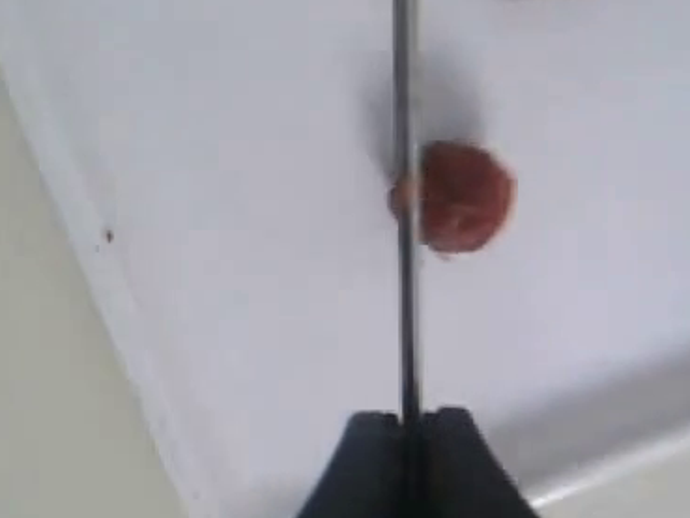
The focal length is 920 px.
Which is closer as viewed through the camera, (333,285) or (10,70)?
(10,70)

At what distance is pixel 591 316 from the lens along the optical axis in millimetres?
216

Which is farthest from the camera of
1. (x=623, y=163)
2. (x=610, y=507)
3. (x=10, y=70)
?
(x=610, y=507)

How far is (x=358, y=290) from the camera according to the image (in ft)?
0.69

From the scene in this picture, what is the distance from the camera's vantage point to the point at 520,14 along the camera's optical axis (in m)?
0.20

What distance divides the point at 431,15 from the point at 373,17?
1.2 cm

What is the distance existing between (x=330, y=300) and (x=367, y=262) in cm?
1.2

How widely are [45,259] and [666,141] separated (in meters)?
0.14

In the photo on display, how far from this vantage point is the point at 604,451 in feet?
0.72

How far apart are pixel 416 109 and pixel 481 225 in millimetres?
29

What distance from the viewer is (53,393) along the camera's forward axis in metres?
0.21

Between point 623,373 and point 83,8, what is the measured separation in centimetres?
14.7

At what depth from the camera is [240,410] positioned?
8.40 inches

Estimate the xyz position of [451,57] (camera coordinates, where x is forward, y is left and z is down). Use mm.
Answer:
(197, -23, -44)

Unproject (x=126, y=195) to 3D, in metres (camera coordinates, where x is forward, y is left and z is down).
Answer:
(0.198, 0.046, -0.014)

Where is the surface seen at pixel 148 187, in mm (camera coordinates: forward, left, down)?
(198, 42, -15)

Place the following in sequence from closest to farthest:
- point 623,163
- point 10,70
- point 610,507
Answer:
point 10,70, point 623,163, point 610,507

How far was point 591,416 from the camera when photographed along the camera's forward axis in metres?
0.22

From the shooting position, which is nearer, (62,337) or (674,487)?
(62,337)

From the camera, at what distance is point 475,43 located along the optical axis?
197 millimetres

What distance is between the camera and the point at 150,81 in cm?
19.2

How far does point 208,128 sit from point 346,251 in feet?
0.13

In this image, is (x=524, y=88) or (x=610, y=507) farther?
(x=610, y=507)
